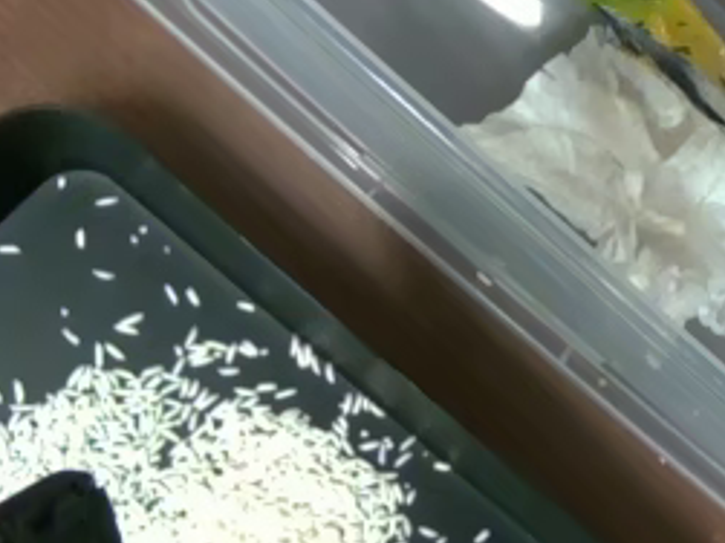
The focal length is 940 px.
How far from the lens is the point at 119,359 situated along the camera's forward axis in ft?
0.988

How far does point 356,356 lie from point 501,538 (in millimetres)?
75

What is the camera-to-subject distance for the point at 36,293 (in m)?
0.301

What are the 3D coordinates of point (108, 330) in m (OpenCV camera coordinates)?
(-0.074, 0.017, 0.302)

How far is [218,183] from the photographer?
1.022 ft

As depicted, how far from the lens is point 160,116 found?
0.312m

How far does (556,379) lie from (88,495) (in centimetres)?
23.3

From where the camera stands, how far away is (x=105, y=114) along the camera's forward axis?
311mm

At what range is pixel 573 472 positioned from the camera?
31.2cm

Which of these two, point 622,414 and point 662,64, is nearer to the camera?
point 662,64

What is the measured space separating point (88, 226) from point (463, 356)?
0.406 ft

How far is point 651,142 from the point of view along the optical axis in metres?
0.283

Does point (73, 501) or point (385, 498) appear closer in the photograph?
point (73, 501)

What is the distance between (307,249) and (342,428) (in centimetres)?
5.8

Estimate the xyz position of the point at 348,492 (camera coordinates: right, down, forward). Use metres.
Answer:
(-0.003, 0.068, 0.303)

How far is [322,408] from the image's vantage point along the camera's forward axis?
30.5cm

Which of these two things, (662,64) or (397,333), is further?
(397,333)

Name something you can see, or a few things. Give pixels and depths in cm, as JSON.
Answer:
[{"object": "tissue", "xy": [654, 186], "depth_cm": 28.3}]
